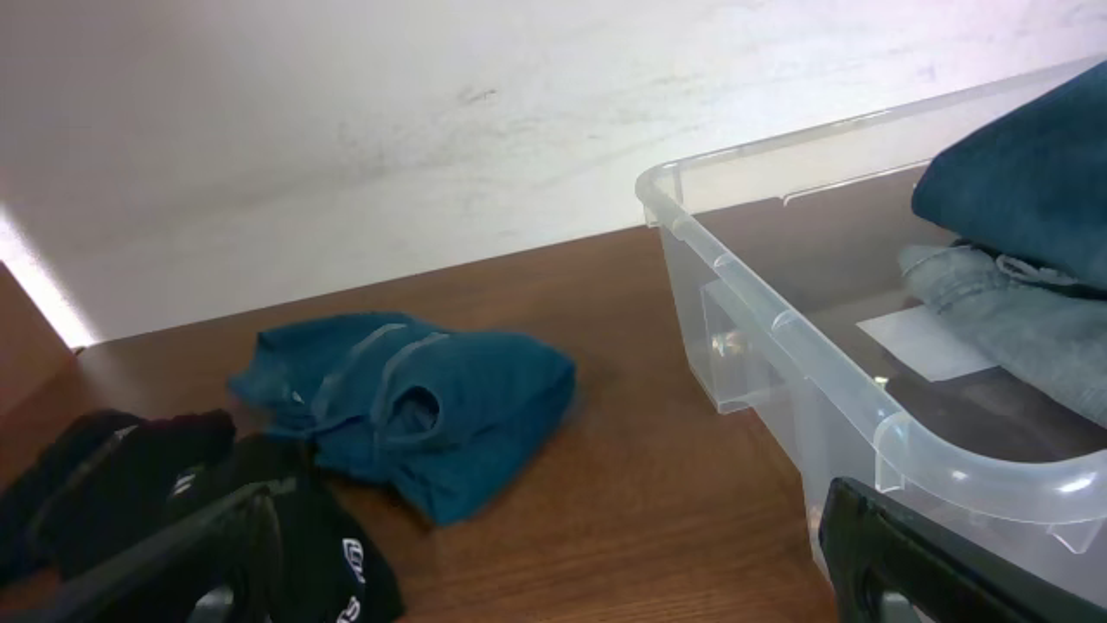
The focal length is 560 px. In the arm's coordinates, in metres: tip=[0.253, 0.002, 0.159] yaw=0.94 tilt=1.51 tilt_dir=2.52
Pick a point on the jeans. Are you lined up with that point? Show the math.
Jeans: pixel (1031, 327)
Going straight down, the gripper lands: below the picture
Gap right in the picture ≈ 0.232 m
Gap up in the picture ≈ 0.186 m
Picture right, in the arm's axes = (cos(yaw), sin(yaw)) = (cos(0.94), sin(0.94)) = (0.590, 0.808)
Picture up, in the arm's axes = (-sin(yaw), cos(yaw)) = (-0.808, 0.590)
Move = gap right · picture right + gap up · picture up = 0.232 · (0.590, 0.808) + 0.186 · (-0.808, 0.590) = (-0.013, 0.297) m
Target = tip + move = (0.253, 0.002) + (-0.013, 0.297) = (0.240, 0.299) m
Length of the move = √((-0.013)² + 0.297²) = 0.297 m
Lined up (within 0.02 m)? 0.297 ≥ 0.02, so no
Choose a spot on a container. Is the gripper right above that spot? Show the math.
Container: pixel (779, 213)
Going straight down, the gripper lands: below the picture
Gap right in the picture ≈ 0.133 m
Gap up in the picture ≈ 0.286 m
Picture right, in the arm's axes = (cos(yaw), sin(yaw)) = (cos(0.94), sin(0.94)) = (0.590, 0.808)
Picture up, in the arm's axes = (-sin(yaw), cos(yaw)) = (-0.808, 0.590)
Move = gap right · picture right + gap up · picture up = 0.133 · (0.590, 0.808) + 0.286 · (-0.808, 0.590) = (-0.153, 0.276) m
Target = tip + move = (0.253, 0.002) + (-0.153, 0.276) = (0.100, 0.278) m
Length of the move = √((-0.153)² + 0.276²) = 0.316 m
Lined up (within 0.02 m)? 0.316 ≥ 0.02, so no
